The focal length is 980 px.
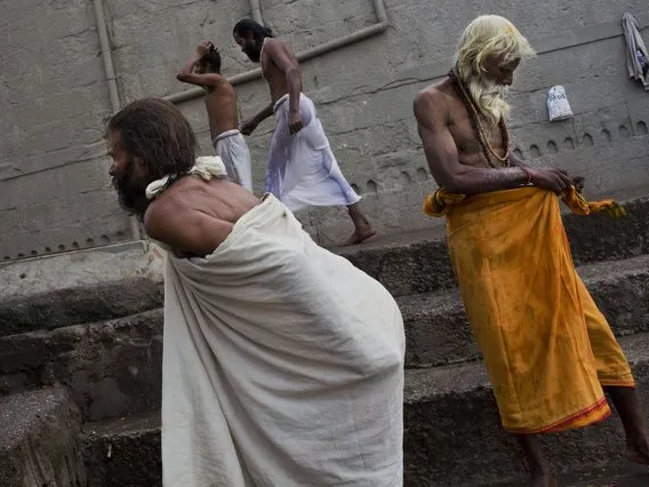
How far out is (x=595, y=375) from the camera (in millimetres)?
3445

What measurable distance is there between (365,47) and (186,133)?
4475 mm

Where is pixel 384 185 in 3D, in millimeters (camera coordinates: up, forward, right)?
(428, 7241, 445)

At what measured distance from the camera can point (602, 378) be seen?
11.8 feet

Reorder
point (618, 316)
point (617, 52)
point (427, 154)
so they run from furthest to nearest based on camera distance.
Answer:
point (617, 52), point (618, 316), point (427, 154)

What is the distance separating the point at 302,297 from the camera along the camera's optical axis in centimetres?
278

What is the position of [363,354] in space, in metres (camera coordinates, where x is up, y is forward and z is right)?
(-0.32, 2.82, 0.11)

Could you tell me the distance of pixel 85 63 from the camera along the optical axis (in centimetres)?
770

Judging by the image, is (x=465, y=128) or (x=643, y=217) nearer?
(x=465, y=128)

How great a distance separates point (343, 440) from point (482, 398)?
1234 millimetres

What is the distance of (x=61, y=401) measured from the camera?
4084 mm

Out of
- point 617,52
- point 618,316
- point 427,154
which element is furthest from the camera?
point 617,52

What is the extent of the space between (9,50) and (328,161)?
3.24 m

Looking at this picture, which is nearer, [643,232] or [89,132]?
[643,232]

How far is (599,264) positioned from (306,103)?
6.95ft

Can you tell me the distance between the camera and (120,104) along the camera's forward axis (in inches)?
301

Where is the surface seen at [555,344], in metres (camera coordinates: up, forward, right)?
(-0.36, 3.46, 0.82)

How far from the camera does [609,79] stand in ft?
22.7

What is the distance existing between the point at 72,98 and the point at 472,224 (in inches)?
196

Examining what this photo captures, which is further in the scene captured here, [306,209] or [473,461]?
[306,209]

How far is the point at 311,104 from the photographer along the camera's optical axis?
241 inches

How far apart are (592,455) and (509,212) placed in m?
1.09

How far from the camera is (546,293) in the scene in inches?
138
